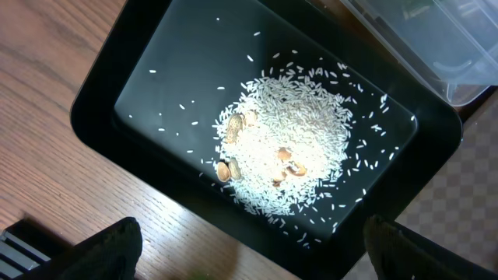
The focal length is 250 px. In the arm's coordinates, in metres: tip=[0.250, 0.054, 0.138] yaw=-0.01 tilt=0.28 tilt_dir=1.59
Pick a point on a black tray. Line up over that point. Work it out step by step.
Black tray: pixel (199, 46)
Where the gripper would land: (251, 148)
Offset right in the image ≈ -0.047 m
Offset up in the image ≈ 0.092 m
Image right, in the arm's axes = (cos(yaw), sin(yaw)) = (cos(-0.01), sin(-0.01)) = (1.000, -0.010)
Image up, in the arm's axes = (-sin(yaw), cos(yaw)) = (0.010, 1.000)
Move = offset right · image right + offset up · image up = -0.047 · (1.000, -0.010) + 0.092 · (0.010, 1.000) = (-0.046, 0.092) m
New position = tip + move = (0.250, 0.054) + (-0.046, 0.092) = (0.204, 0.146) m
Length of the move = √((-0.046)² + 0.092²) = 0.103 m
Lined up before moving (within 0.02 m)? 0.103 ≥ 0.02, so no
